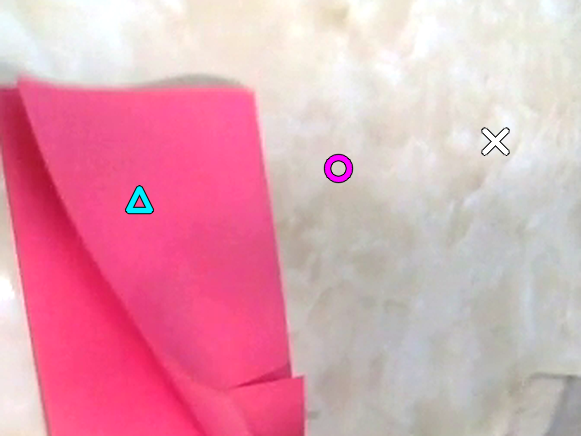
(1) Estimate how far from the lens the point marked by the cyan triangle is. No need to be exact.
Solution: 0.20 metres
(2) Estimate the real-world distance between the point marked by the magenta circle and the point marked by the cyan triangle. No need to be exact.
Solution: 0.10 metres
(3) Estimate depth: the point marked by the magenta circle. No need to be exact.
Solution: 0.27 metres
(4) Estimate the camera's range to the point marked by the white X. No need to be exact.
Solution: 0.36 metres
